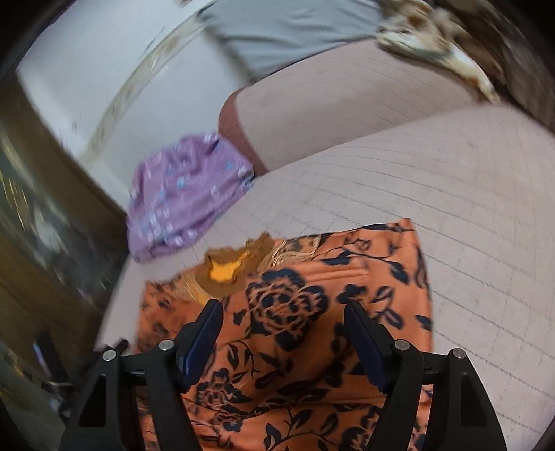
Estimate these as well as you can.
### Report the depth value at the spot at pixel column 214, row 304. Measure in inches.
4.0in

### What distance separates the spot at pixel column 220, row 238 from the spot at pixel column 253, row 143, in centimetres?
24.5cm

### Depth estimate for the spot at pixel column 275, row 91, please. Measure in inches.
16.2in

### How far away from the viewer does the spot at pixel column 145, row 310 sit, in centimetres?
32.7cm

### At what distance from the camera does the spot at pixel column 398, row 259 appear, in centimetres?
18.3cm

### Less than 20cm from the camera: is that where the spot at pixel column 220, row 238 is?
no

